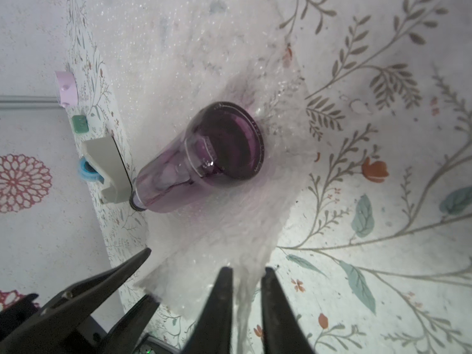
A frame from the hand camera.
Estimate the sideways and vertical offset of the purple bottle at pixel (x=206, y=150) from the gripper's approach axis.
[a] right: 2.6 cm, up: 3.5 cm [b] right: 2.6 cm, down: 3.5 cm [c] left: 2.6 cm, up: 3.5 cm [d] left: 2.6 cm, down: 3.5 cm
[c]
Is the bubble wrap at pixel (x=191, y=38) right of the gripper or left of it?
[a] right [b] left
[b]
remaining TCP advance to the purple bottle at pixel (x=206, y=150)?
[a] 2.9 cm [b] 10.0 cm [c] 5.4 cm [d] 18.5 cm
[c]
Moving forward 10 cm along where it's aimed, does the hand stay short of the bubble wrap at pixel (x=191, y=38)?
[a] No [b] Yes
[b]
